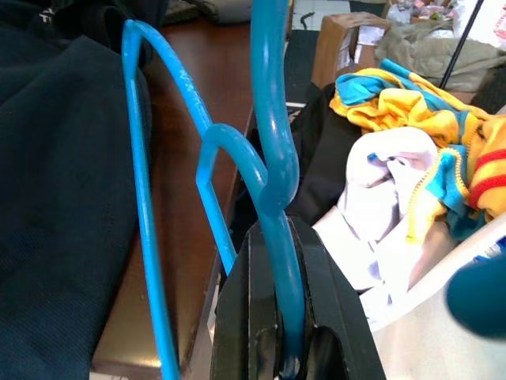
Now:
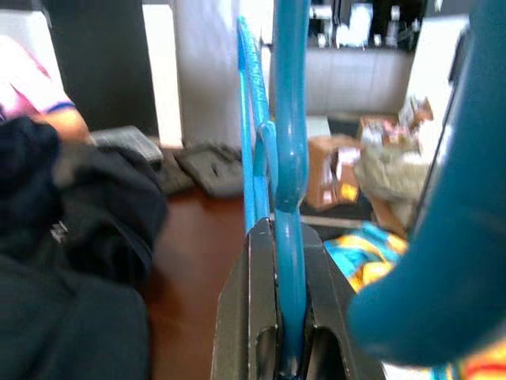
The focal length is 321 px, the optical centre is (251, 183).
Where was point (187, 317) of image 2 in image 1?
hidden
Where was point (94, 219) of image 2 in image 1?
out of view
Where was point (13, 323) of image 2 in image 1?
[6, 54]
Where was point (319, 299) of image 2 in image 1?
on the gripper
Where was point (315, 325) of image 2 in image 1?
on the gripper
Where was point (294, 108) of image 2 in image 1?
moved
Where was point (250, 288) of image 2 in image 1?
on the gripper
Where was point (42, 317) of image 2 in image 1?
[37, 58]
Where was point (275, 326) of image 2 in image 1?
on the gripper
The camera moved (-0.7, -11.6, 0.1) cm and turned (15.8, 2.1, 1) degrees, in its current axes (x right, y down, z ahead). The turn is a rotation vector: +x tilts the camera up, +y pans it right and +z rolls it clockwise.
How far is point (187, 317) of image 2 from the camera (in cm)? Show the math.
Same point in image 1: hidden, so can't triangulate
Estimated depth ≈ 30.1 cm
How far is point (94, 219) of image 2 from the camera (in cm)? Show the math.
Same point in image 1: out of view, so can't triangulate
Estimated depth ≈ 29.8 cm
